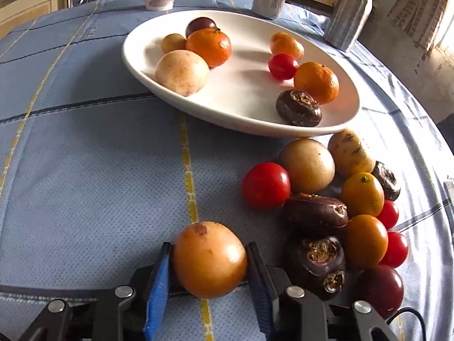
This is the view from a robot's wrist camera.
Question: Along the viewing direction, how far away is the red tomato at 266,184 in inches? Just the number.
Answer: 5.1

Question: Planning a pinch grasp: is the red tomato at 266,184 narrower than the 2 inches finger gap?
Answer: yes

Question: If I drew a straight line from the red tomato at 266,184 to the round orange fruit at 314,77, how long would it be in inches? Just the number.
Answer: 5.1

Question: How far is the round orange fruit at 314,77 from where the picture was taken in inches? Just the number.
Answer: 7.0

